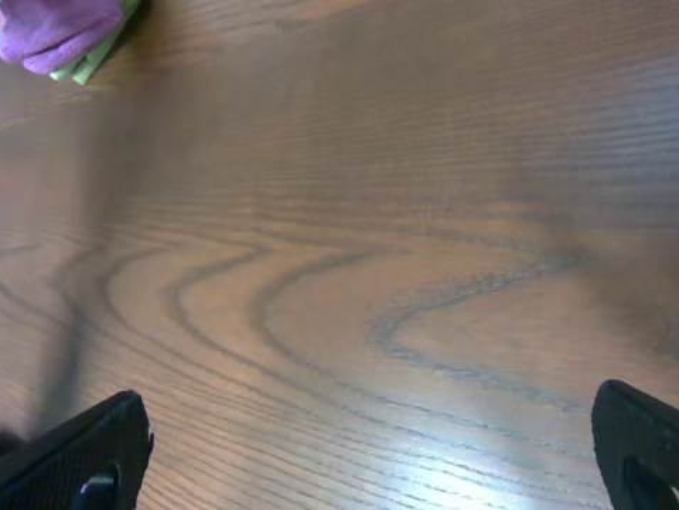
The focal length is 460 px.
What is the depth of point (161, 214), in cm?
39.2
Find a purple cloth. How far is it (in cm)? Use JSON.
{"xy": [54, 29], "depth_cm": 49.4}
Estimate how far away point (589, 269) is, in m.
0.197
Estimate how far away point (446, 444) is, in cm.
21.3
